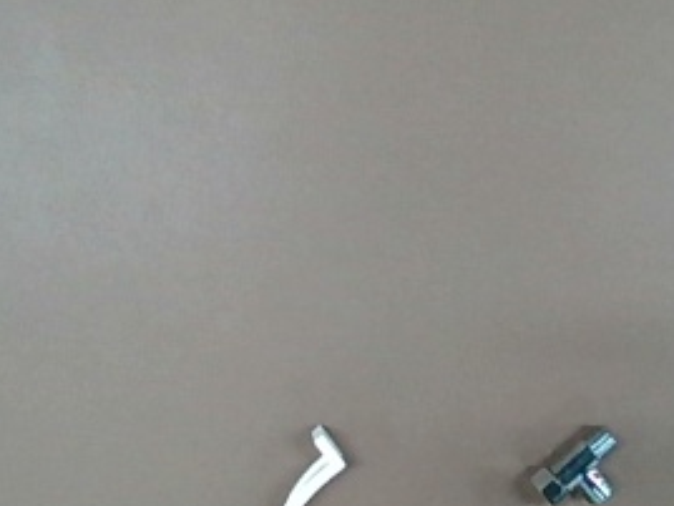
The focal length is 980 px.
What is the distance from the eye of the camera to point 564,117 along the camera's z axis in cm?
62.0

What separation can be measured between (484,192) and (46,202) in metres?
0.276

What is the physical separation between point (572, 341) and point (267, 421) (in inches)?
8.00

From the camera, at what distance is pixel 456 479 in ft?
2.059

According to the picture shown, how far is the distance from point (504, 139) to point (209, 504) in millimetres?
301

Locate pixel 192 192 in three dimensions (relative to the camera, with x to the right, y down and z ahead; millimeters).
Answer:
(-90, -38, 624)

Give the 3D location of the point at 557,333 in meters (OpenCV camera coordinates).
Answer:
(0.143, 0.052, 0.624)

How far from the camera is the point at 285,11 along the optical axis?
2.033 ft

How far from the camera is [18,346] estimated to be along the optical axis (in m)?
0.629

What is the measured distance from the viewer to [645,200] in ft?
2.037

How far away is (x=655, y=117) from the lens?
0.619 meters

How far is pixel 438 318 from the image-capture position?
0.625 metres

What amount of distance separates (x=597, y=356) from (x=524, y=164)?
13.3cm

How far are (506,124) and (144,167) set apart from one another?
23.1 centimetres

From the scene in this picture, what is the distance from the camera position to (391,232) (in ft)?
2.046

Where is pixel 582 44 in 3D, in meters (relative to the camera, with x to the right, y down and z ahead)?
(0.158, -0.134, 0.618)

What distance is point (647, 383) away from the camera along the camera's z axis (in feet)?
2.047

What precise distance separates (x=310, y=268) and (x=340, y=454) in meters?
0.121
